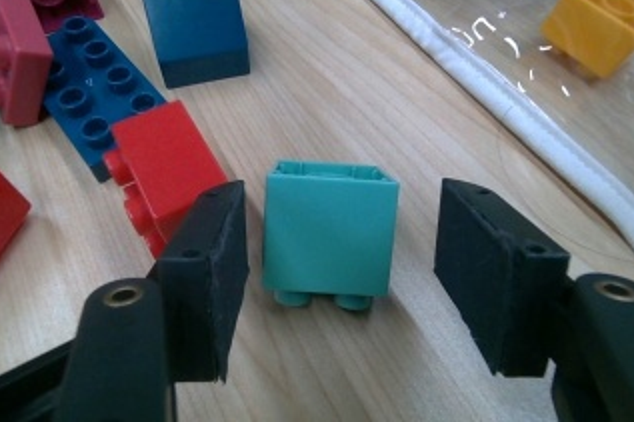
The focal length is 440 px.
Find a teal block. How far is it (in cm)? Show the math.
Pixel: (331, 207)
Endpoints: (265, 231), (393, 239)
Size in pixels = √((393 - 265)² + (239 - 231)²) = 128 px
Actual size ≈ 2.6 cm
Depth = focal length · actual size / size in pixels = 440 · 2.6 / 128 = 8.9 cm
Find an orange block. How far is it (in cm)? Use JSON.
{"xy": [609, 13], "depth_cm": 15.6}
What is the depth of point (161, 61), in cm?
14.9
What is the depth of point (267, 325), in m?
0.115
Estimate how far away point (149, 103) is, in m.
0.142
